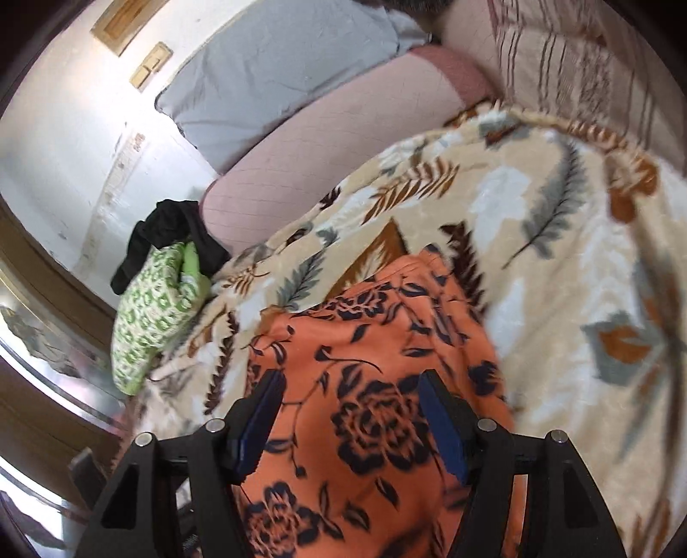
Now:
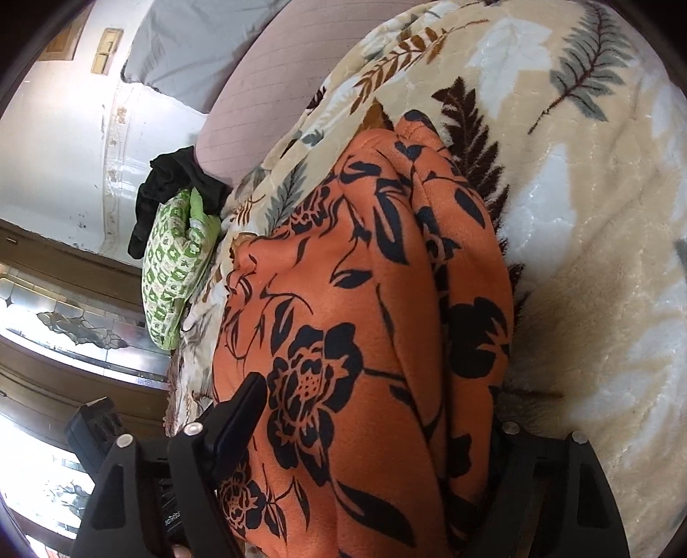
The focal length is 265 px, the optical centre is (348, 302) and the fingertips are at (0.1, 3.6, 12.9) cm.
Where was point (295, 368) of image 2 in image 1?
[368, 407]
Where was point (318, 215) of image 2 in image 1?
[372, 310]
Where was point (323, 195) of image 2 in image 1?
[380, 298]
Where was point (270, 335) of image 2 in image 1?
[337, 387]
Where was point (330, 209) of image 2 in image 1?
[391, 309]
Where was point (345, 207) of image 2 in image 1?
[403, 309]
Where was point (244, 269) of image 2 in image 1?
[275, 336]
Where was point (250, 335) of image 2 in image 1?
[308, 387]
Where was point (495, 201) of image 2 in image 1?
[480, 310]
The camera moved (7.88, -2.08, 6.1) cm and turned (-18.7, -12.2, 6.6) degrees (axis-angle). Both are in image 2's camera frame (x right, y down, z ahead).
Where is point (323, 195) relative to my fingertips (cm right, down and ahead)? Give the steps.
Same point in image 1: (380, 298)
Lens distortion: small
Without the rotation = (380, 298) rotated by (18.7, 12.2, -6.6) degrees = (438, 197)
Disparity in x = 438 - 323 = 115 px
Pixels from centre = 438 - 348 = 90 px
Depth = (focal length * move right - pixels from centre * move ahead) / disparity = (265 * 7.88 - 90 * 6.1) / 115 = (2088.2 - 549) / 115 = 1539.2 / 115 = 13.4 cm
Right of the camera: about -1.4 cm
Down from the camera: about -5.8 cm
Offset = (right, down, depth) - fingertips = (-1.4, -5.8, 13.4) - (0.1, 3.6, 12.9) = (-1.5, -9.4, 0.5) cm
Would closing now pinch that exact spot? no
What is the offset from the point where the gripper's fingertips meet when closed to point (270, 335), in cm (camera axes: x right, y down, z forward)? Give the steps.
Same point in image 1: (337, 387)
Lens distortion: small
Without the rotation = (337, 387) rotated by (18.7, 12.2, -6.6) degrees = (398, 296)
Disparity in x = 398 - 270 = 128 px
Pixels from centre = 398 - 348 = 50 px
Depth = (focal length * move right - pixels from centre * move ahead) / disparity = (265 * 7.88 - 50 * 6.1) / 128 = (2088.2 - 305) / 128 = 1783.2 / 128 = 13.9 cm
Right of the camera = (x - centre x) * depth / focal length = (270 - 348) * 13.9 / 265 = -4.1 cm
Down from the camera = (y - centre y) * depth / focal length = (335 - 302) * 13.9 / 265 = 1.7 cm
Offset = (right, down, depth) - fingertips = (-4.1, 1.7, 13.9) - (0.1, 3.6, 12.9) = (-4.2, -1.9, 1.0) cm
Would closing now pinch that exact spot? maybe
